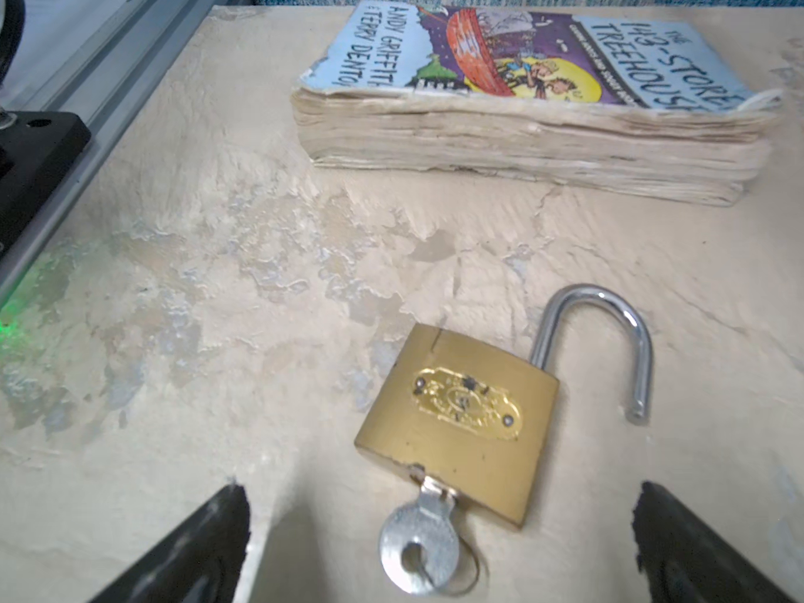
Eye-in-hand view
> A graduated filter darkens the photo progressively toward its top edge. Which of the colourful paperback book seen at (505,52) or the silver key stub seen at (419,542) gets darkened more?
the colourful paperback book
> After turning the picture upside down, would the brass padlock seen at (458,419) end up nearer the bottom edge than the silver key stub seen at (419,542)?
yes
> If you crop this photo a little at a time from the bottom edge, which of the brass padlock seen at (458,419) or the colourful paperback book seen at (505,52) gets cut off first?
the brass padlock
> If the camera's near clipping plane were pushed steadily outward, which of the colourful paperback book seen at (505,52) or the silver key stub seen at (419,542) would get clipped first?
the silver key stub
